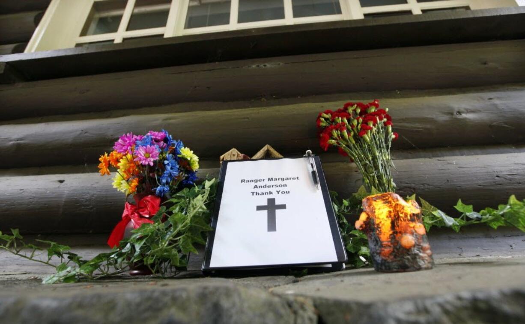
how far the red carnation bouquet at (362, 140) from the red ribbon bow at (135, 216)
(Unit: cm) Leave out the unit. 53.4
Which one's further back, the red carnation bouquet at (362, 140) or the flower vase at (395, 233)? red carnation bouquet
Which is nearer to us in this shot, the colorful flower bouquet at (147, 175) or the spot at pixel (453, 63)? colorful flower bouquet at (147, 175)
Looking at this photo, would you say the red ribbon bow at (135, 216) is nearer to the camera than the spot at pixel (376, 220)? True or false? False
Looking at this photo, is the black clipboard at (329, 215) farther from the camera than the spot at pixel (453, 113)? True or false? False
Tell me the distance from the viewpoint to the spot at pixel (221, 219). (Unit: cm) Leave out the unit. 67.0
